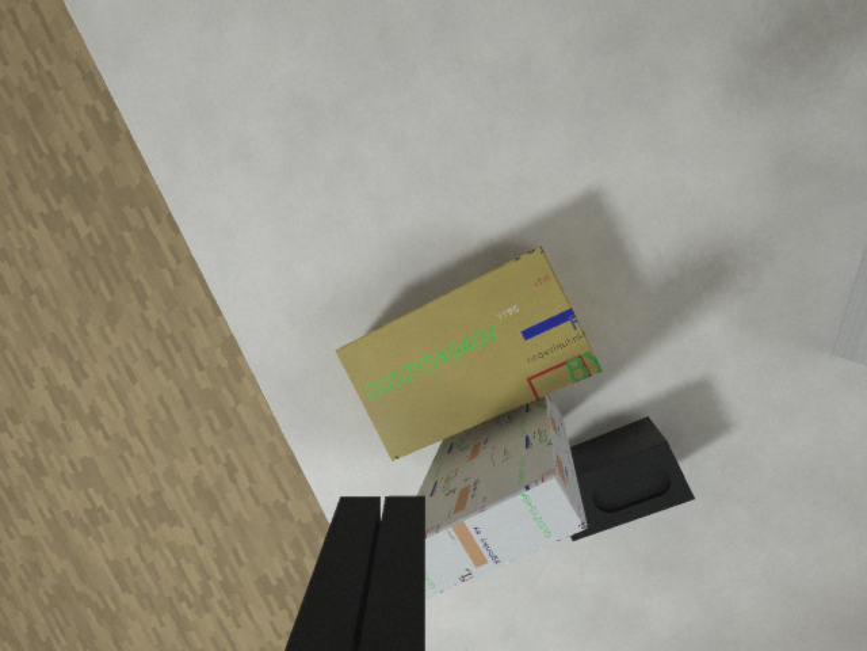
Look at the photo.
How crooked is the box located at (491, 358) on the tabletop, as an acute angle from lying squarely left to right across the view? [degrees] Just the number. 27
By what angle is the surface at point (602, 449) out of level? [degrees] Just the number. 90
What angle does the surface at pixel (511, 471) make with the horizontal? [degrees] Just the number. 90
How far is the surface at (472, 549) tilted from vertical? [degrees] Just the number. 90
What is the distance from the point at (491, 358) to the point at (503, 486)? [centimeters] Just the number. 7
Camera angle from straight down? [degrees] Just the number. 14
